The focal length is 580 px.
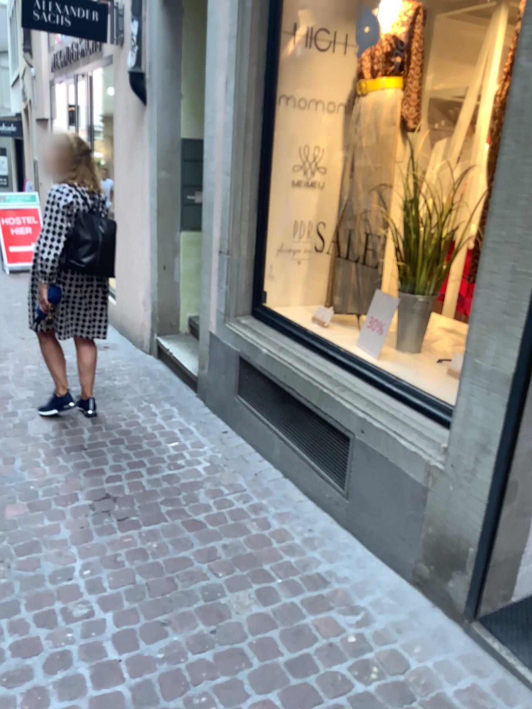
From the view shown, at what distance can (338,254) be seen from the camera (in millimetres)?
3178

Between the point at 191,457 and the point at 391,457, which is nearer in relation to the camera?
the point at 391,457

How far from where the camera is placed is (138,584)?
2.07 meters

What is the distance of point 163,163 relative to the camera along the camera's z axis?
445 cm

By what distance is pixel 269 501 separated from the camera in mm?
2664

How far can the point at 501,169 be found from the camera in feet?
5.22

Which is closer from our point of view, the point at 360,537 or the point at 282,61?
the point at 360,537

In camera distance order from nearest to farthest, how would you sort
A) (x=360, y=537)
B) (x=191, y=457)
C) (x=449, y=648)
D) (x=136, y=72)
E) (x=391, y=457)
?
1. (x=449, y=648)
2. (x=391, y=457)
3. (x=360, y=537)
4. (x=191, y=457)
5. (x=136, y=72)

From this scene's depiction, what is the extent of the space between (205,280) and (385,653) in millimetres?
2443

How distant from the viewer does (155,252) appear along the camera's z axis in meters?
4.61

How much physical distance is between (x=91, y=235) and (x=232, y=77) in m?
1.11

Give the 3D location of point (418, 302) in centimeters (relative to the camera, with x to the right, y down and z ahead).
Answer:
(72, -21, 274)

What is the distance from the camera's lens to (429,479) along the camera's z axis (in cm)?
197

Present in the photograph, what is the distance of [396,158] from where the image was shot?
274 cm

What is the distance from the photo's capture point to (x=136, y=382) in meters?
4.17

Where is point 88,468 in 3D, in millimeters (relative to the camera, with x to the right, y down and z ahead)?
(-887, 611, 2922)

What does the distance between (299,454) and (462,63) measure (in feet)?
9.49

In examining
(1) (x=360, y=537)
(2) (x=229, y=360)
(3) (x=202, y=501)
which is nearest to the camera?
(1) (x=360, y=537)

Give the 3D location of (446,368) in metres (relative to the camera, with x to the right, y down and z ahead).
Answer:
(0.83, 0.10, 2.65)

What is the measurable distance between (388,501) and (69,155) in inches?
95.0

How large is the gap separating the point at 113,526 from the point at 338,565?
0.94 metres

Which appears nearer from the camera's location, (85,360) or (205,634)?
(205,634)

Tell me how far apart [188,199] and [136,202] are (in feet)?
1.67
